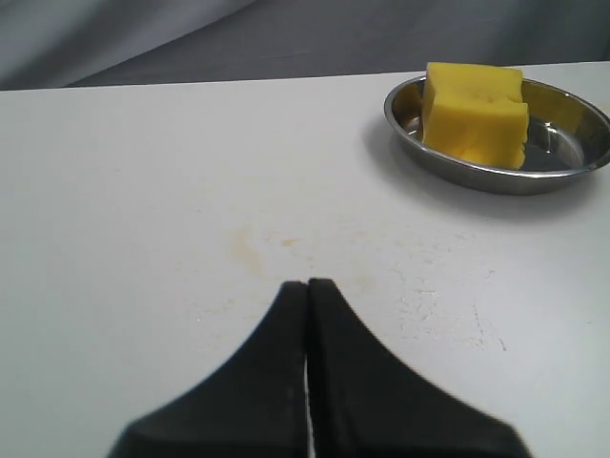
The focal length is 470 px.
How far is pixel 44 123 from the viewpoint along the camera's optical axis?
54.8 centimetres

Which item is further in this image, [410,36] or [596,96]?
[410,36]

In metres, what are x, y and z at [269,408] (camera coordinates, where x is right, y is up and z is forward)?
(-0.004, -0.026, 0.061)

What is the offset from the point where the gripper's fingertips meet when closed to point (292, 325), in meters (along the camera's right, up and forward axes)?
(-0.004, 0.009, -0.029)

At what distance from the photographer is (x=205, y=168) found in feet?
1.566

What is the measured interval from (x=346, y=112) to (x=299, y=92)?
80 mm

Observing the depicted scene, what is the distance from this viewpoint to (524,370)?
300 millimetres

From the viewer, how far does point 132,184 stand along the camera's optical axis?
0.455m

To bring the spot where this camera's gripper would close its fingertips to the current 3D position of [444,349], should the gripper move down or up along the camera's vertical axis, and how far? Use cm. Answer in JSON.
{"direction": "down", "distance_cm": 6.1}

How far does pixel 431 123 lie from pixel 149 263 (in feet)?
0.982

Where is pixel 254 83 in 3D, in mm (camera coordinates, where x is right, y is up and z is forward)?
(-66, 169, 642)

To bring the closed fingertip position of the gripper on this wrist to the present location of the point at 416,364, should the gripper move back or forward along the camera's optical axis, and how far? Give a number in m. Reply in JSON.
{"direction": "forward", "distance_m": 0.182}

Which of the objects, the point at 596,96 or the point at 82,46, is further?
the point at 82,46

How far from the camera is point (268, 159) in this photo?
491 millimetres

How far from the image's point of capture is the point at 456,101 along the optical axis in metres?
0.466

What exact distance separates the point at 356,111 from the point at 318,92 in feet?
0.230

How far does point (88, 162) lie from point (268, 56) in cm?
70.7

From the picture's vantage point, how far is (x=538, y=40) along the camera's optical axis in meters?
1.179

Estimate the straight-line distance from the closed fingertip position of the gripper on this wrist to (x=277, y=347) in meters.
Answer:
0.039

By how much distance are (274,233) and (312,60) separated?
32.36 inches

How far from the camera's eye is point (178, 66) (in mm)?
1085

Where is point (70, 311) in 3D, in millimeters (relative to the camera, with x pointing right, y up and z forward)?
(-165, -73, 335)

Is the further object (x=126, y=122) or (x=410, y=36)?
(x=410, y=36)

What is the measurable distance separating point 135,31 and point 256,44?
26.1cm

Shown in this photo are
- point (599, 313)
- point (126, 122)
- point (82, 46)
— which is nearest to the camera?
point (599, 313)

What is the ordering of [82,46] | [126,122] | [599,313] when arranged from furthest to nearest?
[82,46] → [126,122] → [599,313]

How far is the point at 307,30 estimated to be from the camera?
3.546 feet
